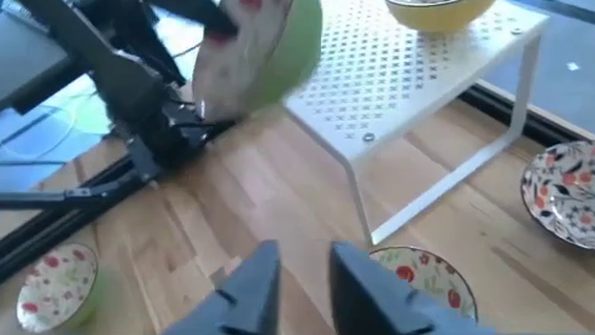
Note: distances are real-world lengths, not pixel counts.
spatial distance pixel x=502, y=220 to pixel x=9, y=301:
676 mm
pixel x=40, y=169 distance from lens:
2279 mm
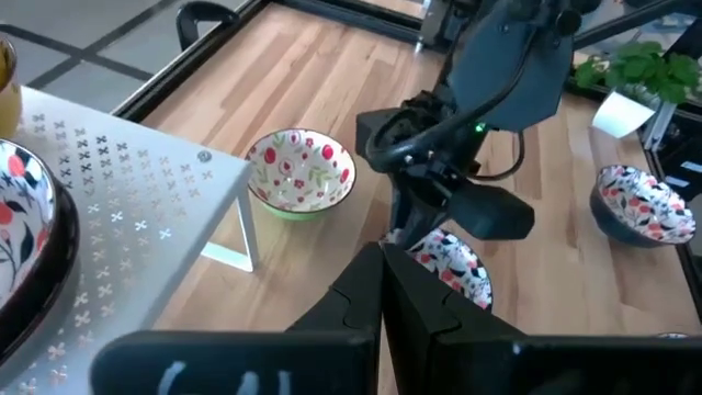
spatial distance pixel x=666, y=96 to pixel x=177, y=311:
708 mm
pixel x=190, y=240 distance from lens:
208 mm
